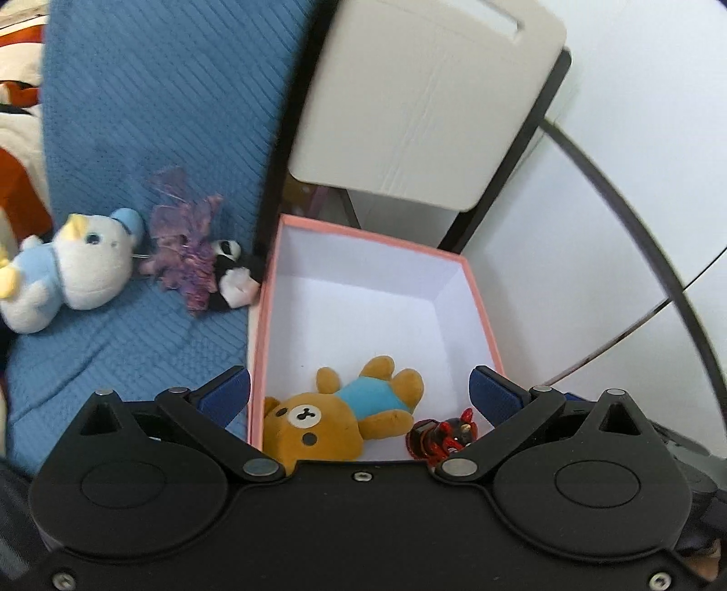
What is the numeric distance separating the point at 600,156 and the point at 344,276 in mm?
462

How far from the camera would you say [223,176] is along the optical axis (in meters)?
0.403

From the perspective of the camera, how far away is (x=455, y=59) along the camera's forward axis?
31.1cm

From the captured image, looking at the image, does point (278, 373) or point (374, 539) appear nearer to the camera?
point (374, 539)

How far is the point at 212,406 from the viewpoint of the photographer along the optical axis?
0.101 meters

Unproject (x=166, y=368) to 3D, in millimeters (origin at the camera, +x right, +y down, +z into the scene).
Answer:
(-254, 99, 387)

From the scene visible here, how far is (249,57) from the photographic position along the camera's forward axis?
29.5cm

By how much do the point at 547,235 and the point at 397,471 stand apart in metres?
0.549

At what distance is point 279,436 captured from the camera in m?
0.318

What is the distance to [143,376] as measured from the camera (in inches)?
14.43

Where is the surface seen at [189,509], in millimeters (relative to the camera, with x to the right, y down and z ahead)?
(-30, 38, 45)

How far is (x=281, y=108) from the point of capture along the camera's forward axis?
345 mm

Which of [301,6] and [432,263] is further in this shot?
[432,263]

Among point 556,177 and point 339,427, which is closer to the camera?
point 339,427

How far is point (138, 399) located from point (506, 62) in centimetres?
61.5

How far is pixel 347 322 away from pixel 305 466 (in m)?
0.475

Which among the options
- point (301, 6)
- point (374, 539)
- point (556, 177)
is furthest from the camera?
point (556, 177)

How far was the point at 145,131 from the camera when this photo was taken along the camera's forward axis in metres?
0.334

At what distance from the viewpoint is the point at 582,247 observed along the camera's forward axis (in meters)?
0.436

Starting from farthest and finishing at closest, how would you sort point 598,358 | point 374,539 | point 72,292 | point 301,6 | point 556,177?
point 556,177, point 598,358, point 72,292, point 301,6, point 374,539

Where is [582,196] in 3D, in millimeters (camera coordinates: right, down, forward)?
(344, -149, 433)

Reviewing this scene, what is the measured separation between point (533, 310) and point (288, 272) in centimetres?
40.8

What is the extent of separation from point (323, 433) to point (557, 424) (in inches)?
11.01
